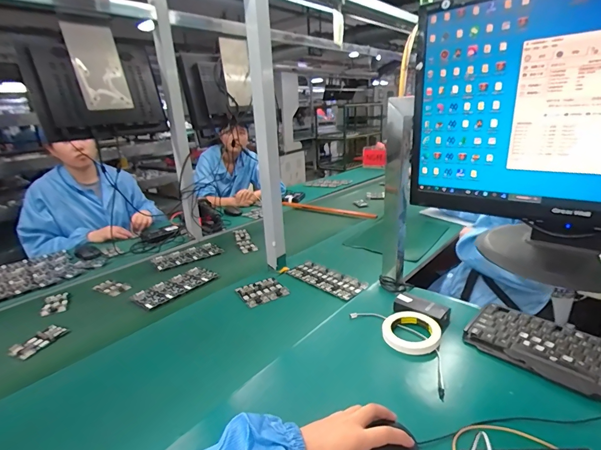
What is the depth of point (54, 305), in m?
0.879
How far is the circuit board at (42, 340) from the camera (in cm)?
75.0
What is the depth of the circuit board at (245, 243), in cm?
127.1
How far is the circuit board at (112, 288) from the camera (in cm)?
97.0
